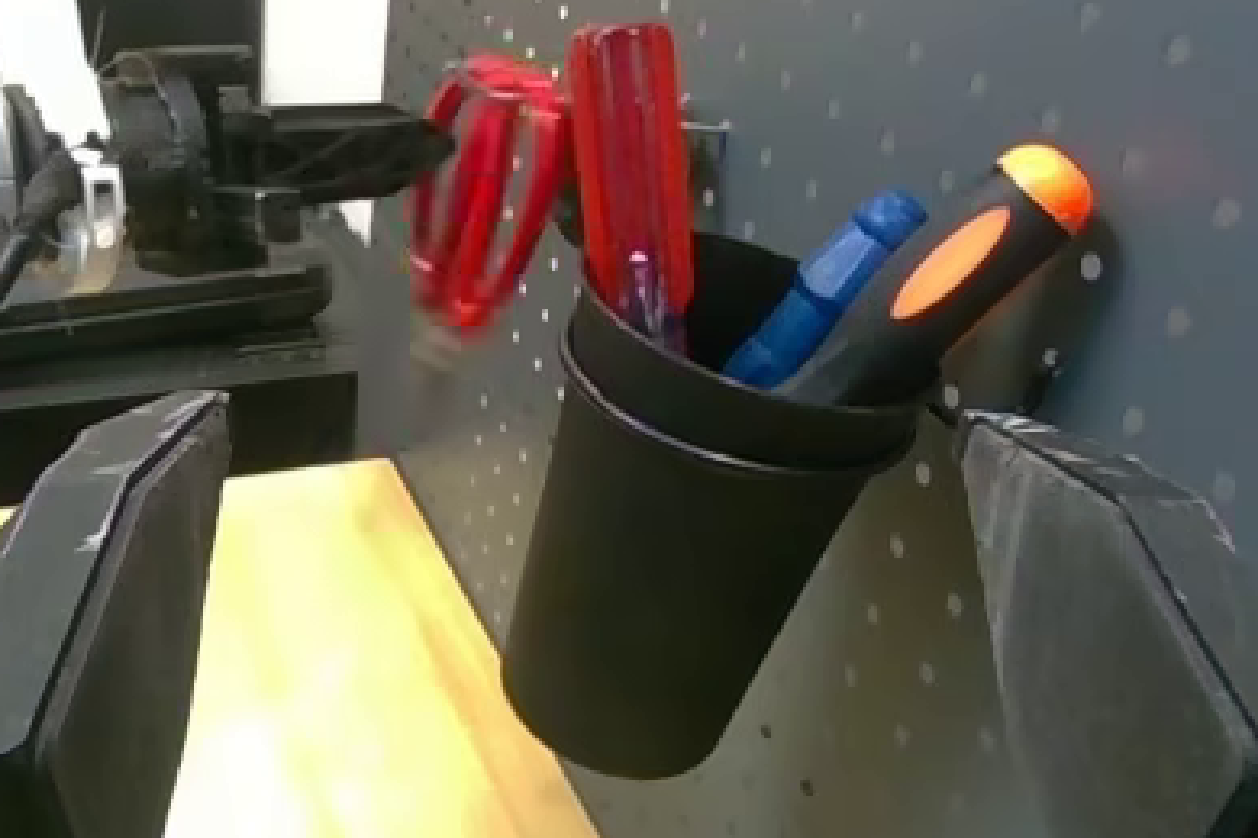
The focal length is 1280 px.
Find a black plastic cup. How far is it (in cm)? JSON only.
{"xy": [695, 491], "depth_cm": 26.7}
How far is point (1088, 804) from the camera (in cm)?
9.7
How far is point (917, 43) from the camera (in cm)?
32.2
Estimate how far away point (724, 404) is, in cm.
25.2
